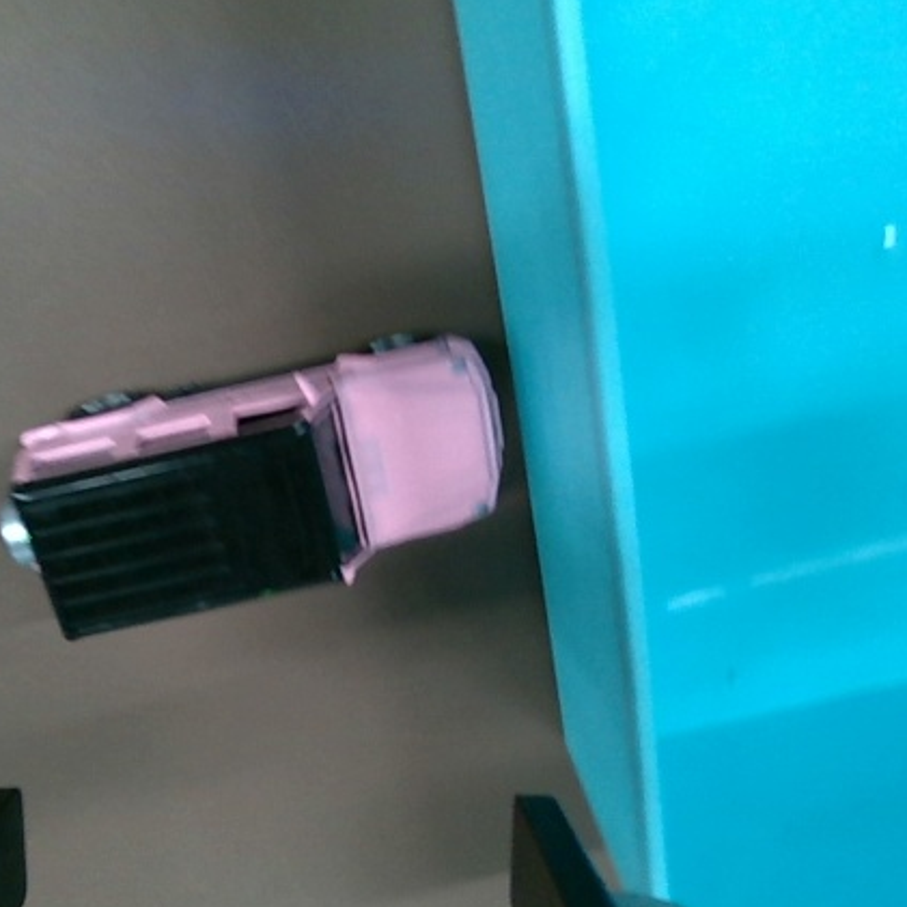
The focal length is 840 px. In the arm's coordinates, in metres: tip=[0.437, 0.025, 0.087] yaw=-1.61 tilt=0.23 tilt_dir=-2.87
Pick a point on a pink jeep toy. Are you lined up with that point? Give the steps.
Pink jeep toy: at (156, 505)
Spot straight below the gripper: (267, 596)
Gap right in the picture: about -0.026 m
Gap up in the picture: about 0.045 m
Picture right, in the arm's axes = (cos(yaw), sin(yaw)) = (cos(-1.61), sin(-1.61)) = (-0.039, -0.999)
Picture up, in the arm's axes = (-sin(yaw), cos(yaw)) = (0.999, -0.039)
Move = gap right * picture right + gap up * picture up = -0.026 * (-0.039, -0.999) + 0.045 * (0.999, -0.039) = (0.046, 0.024) m
Goal = tip + move = (0.437, 0.025) + (0.046, 0.024) = (0.483, 0.049) m
Length of the move = sqrt(0.046^2 + 0.024^2) = 0.052 m
Lined up (within 0.02 m)? 0.052 >= 0.02, so no
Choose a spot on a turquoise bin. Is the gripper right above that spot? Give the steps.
Turquoise bin: at (748, 186)
Spot straight below the gripper: (267, 596)
Gap right in the picture: about 0.134 m
Gap up in the picture: about 0.117 m
Picture right, in the arm's axes = (cos(yaw), sin(yaw)) = (cos(-1.61), sin(-1.61)) = (-0.039, -0.999)
Picture up, in the arm's axes = (-sin(yaw), cos(yaw)) = (0.999, -0.039)
Move = gap right * picture right + gap up * picture up = 0.134 * (-0.039, -0.999) + 0.117 * (0.999, -0.039) = (0.112, -0.138) m
Goal = tip + move = (0.437, 0.025) + (0.112, -0.138) = (0.549, -0.113) m
Length of the move = sqrt(0.112^2 + (-0.138)^2) = 0.178 m
Lined up (within 0.02 m)? 0.178 >= 0.02, so no
